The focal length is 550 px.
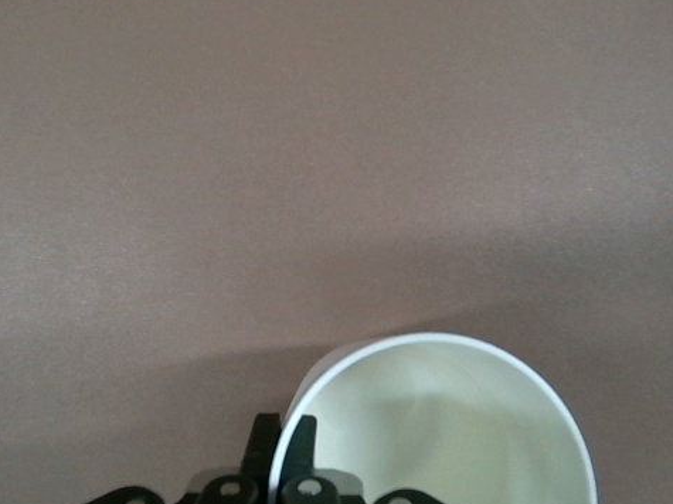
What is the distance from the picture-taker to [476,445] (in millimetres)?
197

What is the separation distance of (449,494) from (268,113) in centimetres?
16.5

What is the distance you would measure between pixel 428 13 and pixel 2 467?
0.257 metres

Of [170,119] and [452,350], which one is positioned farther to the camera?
[170,119]

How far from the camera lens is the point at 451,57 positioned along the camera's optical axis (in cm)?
23.4

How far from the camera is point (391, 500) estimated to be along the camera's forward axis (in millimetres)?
114

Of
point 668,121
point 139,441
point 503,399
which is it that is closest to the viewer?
point 503,399

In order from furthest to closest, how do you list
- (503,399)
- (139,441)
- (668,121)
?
(668,121)
(139,441)
(503,399)

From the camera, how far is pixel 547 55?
237 mm

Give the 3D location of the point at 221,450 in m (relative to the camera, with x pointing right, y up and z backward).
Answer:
(-0.047, -0.081, -0.221)

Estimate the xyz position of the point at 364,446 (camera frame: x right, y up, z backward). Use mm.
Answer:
(11, -79, -220)

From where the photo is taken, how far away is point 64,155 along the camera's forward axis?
22.1 cm

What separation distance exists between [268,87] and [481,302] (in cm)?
12.6

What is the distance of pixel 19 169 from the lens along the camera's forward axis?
0.721 ft

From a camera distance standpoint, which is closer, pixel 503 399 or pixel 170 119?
pixel 503 399

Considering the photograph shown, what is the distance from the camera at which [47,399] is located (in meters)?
0.217

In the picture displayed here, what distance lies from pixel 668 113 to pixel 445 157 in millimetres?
99

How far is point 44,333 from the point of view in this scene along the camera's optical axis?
218 millimetres

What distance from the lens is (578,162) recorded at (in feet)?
0.774

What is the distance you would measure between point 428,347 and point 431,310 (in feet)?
0.078

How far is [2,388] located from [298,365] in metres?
0.120

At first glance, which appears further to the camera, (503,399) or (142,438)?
(142,438)

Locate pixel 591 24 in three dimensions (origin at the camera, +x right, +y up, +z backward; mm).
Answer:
(109, 97, -239)
